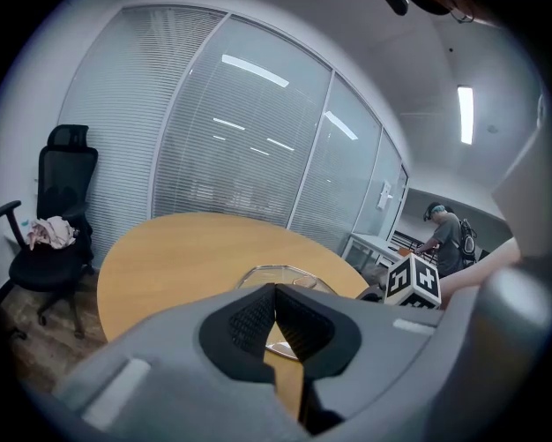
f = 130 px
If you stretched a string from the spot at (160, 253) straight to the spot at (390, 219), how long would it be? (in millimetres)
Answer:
Around 3650 mm
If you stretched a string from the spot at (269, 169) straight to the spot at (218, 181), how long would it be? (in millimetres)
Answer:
Around 397 mm
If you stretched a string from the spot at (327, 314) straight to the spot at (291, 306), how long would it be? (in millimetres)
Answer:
Around 31 mm
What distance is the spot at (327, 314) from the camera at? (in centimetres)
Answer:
Around 6.2 cm
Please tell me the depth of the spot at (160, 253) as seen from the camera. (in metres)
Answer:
Around 0.310 m
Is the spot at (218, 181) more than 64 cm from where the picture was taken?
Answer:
Yes
